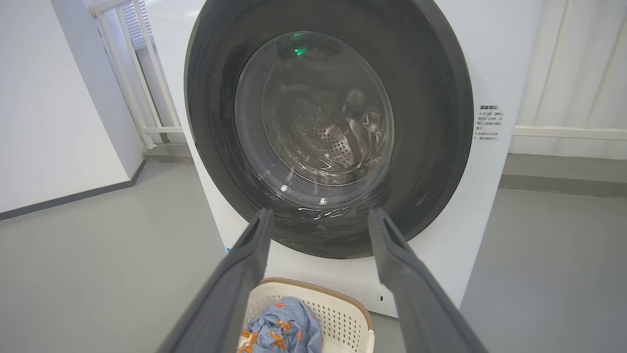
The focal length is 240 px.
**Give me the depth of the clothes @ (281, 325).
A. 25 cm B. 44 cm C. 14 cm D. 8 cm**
B. 44 cm

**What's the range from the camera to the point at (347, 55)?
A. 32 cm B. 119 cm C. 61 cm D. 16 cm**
A. 32 cm

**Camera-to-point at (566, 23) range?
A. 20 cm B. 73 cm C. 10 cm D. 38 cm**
B. 73 cm

